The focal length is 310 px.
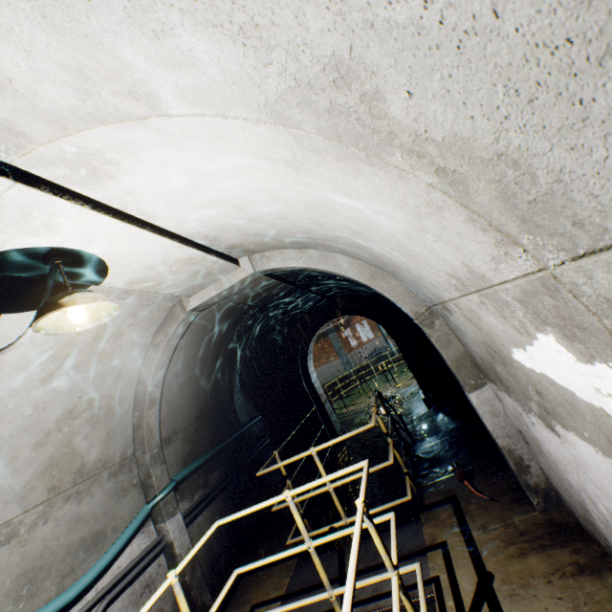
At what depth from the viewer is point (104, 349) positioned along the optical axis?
3.57 meters

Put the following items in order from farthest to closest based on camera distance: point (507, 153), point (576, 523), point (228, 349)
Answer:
point (228, 349)
point (576, 523)
point (507, 153)

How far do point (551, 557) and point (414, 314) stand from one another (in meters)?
2.31

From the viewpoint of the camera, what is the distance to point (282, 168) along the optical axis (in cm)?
159

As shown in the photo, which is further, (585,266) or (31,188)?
(31,188)

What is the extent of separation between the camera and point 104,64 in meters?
1.05

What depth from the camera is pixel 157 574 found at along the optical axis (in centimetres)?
384

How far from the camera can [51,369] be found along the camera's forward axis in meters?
3.07

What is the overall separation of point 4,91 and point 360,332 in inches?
981

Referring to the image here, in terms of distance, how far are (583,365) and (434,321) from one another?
2.21 metres

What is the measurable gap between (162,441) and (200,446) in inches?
36.4

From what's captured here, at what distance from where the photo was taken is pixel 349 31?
2.05 ft

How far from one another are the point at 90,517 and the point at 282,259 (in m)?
3.67

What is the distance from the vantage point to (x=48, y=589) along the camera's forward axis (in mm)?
2889

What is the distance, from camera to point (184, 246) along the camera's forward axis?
281cm

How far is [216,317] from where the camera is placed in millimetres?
5465

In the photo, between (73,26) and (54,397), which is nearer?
(73,26)

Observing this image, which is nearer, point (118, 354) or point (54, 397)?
point (54, 397)

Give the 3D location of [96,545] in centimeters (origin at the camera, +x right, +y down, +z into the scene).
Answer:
(-233, 265, 339)

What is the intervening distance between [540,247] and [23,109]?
199 cm

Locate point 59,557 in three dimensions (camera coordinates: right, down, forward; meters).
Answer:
(-2.47, 2.52, 3.07)

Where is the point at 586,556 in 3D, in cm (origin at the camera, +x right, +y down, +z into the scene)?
(220, 196, 239)

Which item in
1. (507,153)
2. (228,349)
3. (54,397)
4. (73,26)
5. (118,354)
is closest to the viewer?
(507,153)
